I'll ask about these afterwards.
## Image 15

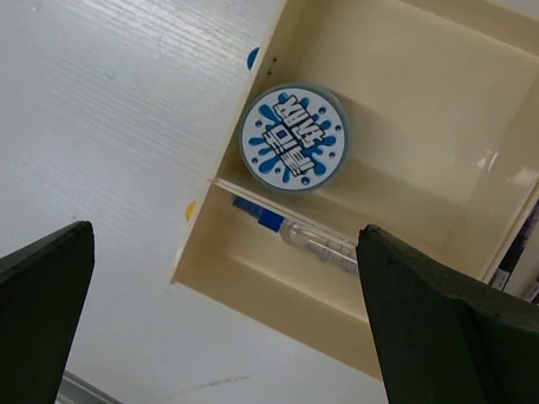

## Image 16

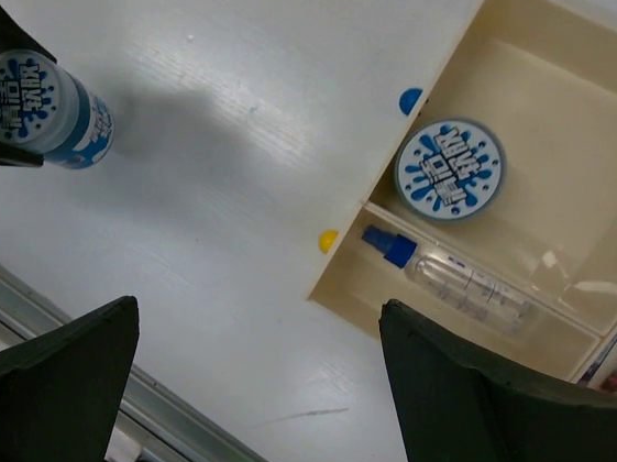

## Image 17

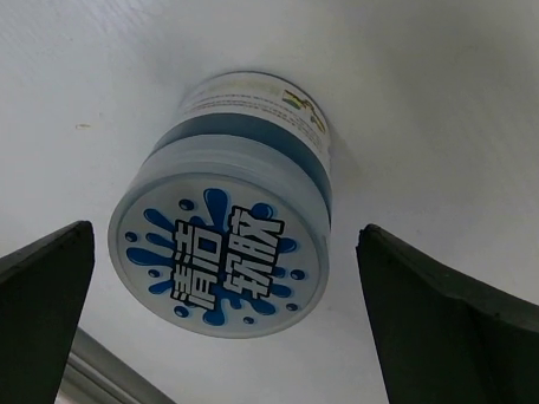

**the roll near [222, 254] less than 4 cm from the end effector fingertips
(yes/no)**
yes

